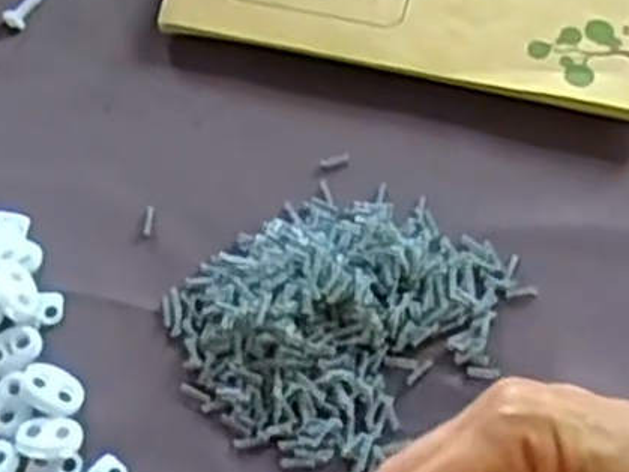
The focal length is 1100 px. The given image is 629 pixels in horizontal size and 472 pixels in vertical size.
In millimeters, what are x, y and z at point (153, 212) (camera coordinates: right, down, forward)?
(-62, -9, 425)

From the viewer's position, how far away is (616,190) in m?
0.419

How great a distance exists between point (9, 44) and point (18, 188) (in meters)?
0.075

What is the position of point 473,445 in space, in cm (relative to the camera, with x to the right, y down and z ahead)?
(4.4, 5.8, 31.4)

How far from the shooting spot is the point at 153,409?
39.0 cm

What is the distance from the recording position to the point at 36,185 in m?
0.431

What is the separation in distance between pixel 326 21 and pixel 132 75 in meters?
0.084

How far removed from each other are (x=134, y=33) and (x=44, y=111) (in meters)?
0.052

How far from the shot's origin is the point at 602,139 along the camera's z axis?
1.416ft

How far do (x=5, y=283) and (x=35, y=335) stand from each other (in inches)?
0.85

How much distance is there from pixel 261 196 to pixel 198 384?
7.7 cm

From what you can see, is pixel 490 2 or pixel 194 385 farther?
pixel 490 2

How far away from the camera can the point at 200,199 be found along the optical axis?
16.81 inches

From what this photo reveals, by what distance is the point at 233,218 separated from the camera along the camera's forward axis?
42.2cm

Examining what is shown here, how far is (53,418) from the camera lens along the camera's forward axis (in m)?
0.383

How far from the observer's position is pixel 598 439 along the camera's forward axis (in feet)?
1.018

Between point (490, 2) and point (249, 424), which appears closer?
point (249, 424)

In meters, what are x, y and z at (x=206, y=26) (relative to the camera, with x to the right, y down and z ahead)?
(-0.045, -0.087, 0.451)

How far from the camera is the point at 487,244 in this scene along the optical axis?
0.410m

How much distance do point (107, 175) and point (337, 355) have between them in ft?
0.390
